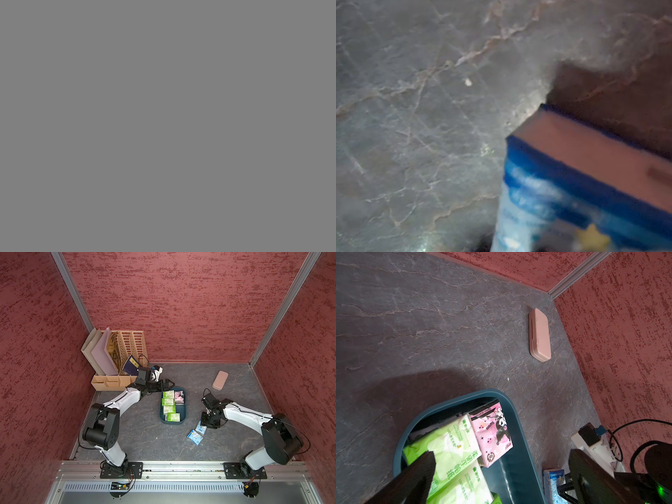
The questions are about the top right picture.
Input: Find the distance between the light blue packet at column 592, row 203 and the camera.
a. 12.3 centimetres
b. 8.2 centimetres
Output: b
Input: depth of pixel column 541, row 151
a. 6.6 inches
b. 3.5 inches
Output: b
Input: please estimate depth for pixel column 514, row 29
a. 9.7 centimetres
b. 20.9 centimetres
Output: a
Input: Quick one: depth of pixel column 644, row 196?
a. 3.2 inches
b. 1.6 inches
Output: a
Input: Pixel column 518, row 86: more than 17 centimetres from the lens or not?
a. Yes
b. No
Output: b
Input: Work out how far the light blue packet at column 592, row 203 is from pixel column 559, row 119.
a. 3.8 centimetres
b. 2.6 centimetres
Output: b
